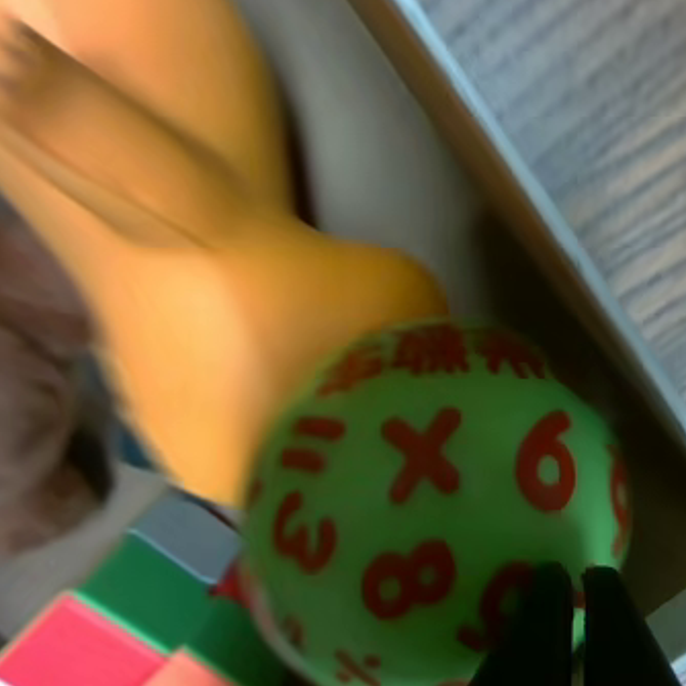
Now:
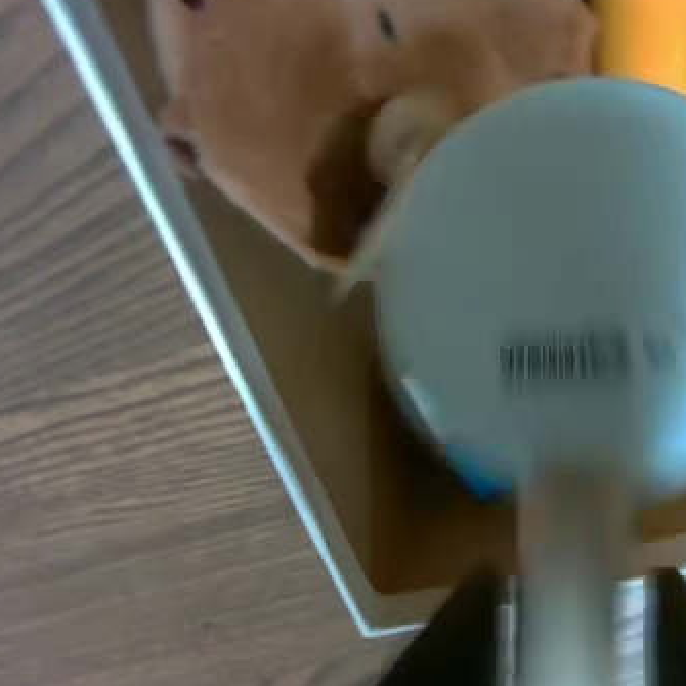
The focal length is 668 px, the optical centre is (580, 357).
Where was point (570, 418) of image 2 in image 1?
moved
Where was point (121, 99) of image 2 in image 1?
out of view
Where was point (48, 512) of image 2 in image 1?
out of view
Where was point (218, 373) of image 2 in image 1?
out of view
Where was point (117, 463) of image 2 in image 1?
out of view
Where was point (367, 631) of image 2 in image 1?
out of view
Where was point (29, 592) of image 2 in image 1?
out of view
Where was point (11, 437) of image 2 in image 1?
out of view
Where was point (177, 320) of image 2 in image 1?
out of view
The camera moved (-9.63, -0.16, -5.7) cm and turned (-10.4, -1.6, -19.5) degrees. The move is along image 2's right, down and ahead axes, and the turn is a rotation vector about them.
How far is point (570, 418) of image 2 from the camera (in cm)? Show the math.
Match in image 1: it moved, so can't triangulate
Depth ≈ 8.1 cm
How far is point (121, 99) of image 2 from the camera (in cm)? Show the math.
Match in image 1: out of view, so can't triangulate
Depth ≈ 12.7 cm
